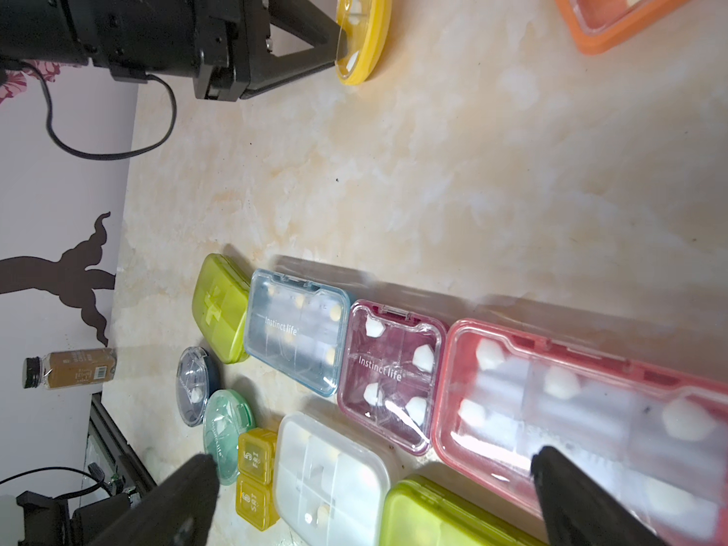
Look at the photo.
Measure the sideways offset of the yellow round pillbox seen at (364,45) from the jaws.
10 mm left
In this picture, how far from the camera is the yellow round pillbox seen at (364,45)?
224 mm
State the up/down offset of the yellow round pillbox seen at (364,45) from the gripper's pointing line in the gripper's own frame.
125 mm up
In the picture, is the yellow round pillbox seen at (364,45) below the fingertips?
no
